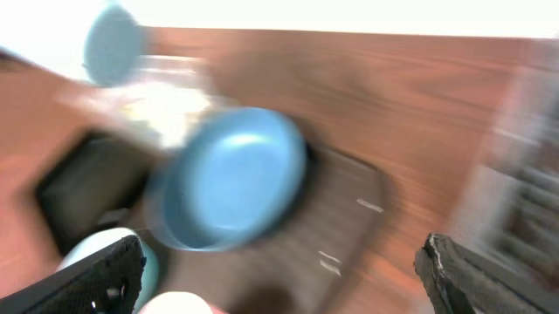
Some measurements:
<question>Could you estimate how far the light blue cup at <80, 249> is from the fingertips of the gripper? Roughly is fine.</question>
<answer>Around 42 centimeters</answer>
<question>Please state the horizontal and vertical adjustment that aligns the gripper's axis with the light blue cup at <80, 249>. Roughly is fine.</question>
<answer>Left: 28 centimeters, then down: 21 centimeters</answer>
